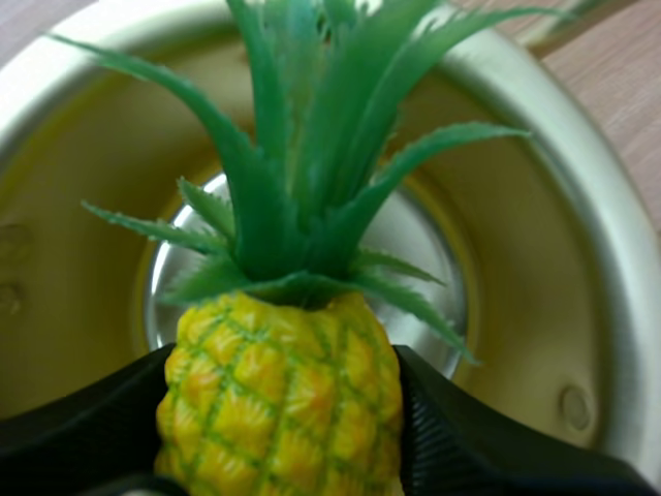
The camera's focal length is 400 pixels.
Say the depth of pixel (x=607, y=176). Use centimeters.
7.6 centimetres
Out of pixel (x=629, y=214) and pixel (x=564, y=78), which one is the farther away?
pixel (x=564, y=78)
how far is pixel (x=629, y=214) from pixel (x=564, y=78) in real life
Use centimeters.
9.0 centimetres
